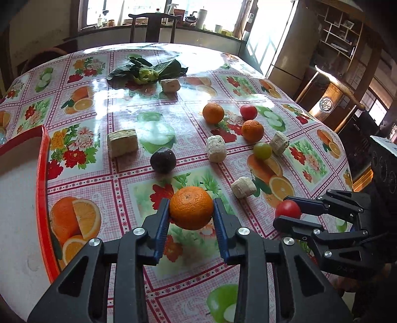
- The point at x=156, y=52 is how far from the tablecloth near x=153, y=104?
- Measured point to point, the tablecloth near x=153, y=104 and the point at x=156, y=52 are 23.8 cm apart.
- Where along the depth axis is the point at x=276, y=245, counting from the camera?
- The point at x=276, y=245 appears at a camera distance of 6.8 cm.
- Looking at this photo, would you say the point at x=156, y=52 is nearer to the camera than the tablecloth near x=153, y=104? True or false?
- false
